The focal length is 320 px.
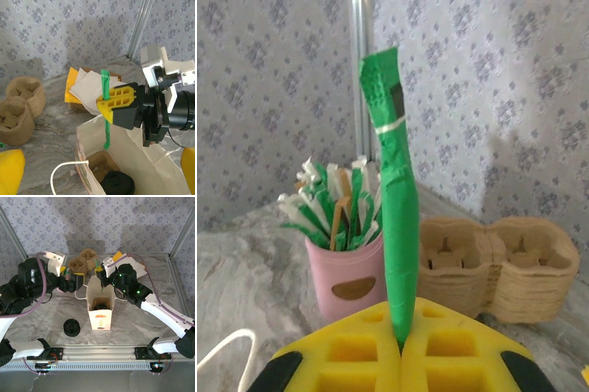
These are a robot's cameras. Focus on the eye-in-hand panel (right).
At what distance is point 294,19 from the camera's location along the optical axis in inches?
24.27

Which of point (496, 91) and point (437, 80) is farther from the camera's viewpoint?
point (437, 80)

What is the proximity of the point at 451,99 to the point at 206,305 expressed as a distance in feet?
1.817

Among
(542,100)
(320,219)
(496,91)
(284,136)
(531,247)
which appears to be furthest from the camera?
(284,136)

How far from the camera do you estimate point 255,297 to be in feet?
1.658

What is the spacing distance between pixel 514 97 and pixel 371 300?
39.5 cm

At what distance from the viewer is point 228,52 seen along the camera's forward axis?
566 millimetres

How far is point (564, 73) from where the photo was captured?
453mm

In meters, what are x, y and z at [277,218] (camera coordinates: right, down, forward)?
(-0.239, 0.046, 0.662)

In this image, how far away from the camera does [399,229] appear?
0.057m

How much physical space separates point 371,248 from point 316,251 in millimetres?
67

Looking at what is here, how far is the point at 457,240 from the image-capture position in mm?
453

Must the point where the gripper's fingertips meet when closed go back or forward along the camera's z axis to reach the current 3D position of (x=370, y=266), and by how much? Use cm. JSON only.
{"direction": "forward", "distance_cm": 31.3}

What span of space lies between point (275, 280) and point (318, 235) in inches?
8.00

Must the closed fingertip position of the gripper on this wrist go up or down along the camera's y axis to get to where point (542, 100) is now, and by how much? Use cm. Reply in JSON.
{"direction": "up", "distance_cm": 18.4}

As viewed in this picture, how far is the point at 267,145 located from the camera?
2.291 ft

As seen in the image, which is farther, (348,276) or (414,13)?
(414,13)

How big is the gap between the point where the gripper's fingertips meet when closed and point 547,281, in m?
0.347

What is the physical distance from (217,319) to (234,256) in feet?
0.420

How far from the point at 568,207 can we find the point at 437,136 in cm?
29.2

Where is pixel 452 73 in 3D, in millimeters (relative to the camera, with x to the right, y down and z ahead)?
(112, -231, 595)

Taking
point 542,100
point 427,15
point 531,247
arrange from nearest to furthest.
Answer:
point 531,247 → point 542,100 → point 427,15

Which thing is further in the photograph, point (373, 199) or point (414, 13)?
point (414, 13)

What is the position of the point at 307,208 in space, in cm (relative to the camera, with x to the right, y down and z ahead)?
(-10.2, 1.5, 38.0)

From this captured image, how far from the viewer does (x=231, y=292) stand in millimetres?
512

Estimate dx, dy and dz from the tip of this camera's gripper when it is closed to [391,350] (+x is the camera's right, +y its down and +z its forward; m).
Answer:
(-0.003, -0.004, -0.030)

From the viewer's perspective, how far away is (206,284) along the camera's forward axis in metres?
0.524
